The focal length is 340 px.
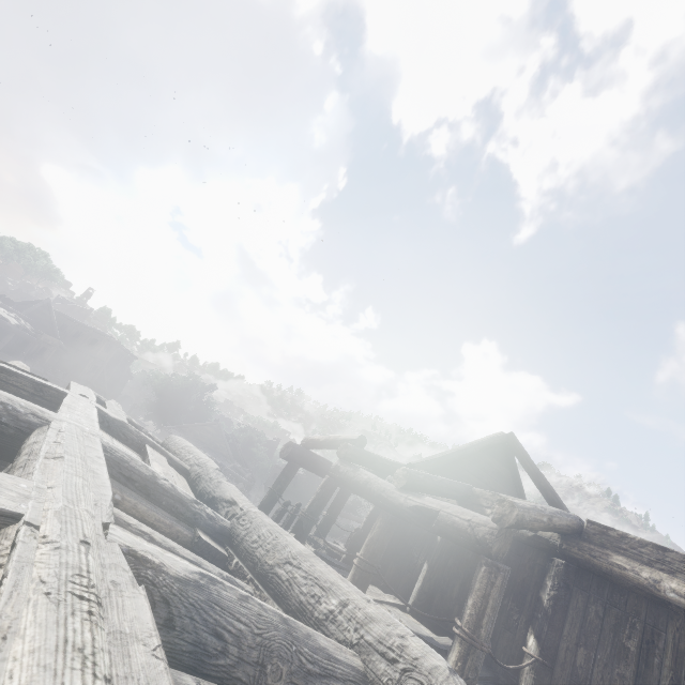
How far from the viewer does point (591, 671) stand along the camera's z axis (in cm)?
525

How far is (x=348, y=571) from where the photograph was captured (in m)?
8.62

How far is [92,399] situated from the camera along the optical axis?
531cm

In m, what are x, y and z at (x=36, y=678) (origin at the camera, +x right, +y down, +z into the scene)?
(-0.57, 0.62, 0.64)

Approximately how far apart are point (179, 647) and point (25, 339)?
4453cm

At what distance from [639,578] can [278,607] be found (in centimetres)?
606

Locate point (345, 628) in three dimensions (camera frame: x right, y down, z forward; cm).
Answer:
(2, 198, 237)

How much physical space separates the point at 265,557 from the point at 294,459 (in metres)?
7.51

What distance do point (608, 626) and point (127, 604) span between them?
753cm

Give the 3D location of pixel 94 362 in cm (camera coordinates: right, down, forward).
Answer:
(-3014, 241, 4166)

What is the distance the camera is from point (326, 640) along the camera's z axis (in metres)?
2.03

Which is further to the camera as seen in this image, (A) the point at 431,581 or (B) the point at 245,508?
(A) the point at 431,581

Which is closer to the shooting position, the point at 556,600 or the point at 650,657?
the point at 650,657

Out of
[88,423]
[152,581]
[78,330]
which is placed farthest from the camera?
[78,330]

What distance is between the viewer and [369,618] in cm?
238

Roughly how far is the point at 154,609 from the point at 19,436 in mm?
2190

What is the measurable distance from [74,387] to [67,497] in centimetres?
539

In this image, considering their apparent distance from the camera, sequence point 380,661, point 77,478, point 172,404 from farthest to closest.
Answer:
point 172,404, point 380,661, point 77,478

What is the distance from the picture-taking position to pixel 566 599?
589cm

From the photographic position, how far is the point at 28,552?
1018mm

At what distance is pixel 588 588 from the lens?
19.1ft

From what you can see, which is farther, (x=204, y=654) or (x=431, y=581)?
(x=431, y=581)

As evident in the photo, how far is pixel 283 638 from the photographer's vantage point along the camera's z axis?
174cm
